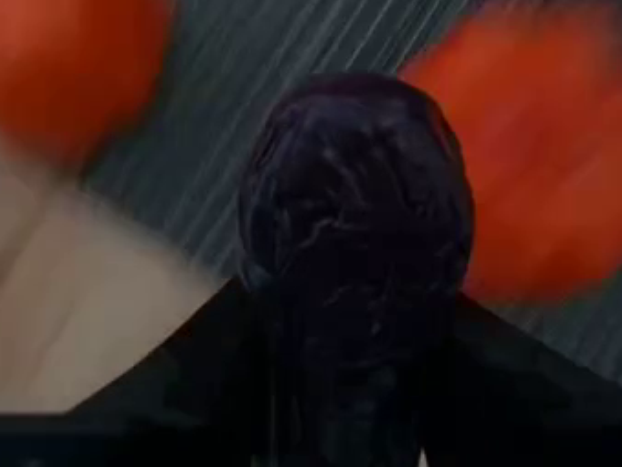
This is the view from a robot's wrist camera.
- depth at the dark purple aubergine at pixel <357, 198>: 73 millimeters
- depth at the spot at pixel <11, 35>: 136 millimeters
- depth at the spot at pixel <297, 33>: 199 millimeters
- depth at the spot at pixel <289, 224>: 76 millimeters
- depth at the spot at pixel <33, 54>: 138 millimeters
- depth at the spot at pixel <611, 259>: 146 millimeters
